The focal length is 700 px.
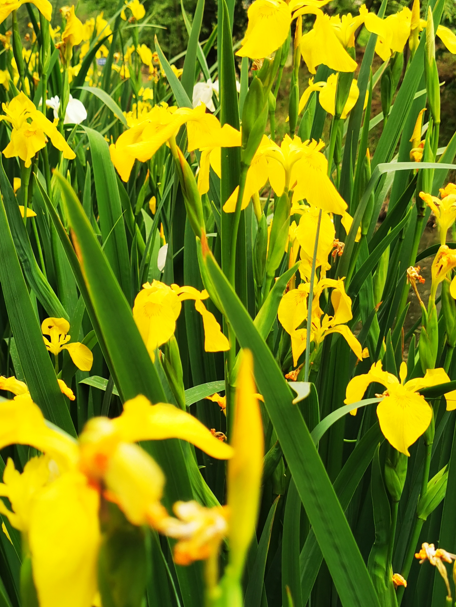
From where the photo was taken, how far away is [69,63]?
1.78 m

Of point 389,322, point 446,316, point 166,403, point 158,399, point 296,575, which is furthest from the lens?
point 389,322

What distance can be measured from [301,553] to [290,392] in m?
0.29

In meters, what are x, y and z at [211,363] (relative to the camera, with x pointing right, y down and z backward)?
(-0.02, 0.09, -1.02)

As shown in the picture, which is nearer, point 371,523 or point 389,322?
point 371,523

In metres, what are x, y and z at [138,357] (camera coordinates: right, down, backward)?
(-0.06, 0.03, -0.43)

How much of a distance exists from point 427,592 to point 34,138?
797 mm

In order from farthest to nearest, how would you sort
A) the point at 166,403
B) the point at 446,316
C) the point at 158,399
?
1. the point at 446,316
2. the point at 158,399
3. the point at 166,403

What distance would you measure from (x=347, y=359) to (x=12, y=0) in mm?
868

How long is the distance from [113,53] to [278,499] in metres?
1.83

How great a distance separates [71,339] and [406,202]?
0.51m

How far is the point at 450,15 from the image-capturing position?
7.16 meters

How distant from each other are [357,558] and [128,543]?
261 millimetres

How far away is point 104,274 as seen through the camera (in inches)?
15.6

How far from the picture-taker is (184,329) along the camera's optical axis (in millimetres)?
1033

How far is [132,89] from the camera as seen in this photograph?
8.14ft

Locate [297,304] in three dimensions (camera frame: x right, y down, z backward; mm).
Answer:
(80, 1, -805)

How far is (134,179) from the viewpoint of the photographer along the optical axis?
161 cm

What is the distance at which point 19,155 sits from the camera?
1.10m

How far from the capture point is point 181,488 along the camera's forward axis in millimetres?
509

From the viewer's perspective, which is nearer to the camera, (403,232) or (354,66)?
(354,66)

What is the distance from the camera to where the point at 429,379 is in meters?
0.65

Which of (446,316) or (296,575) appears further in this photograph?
(446,316)
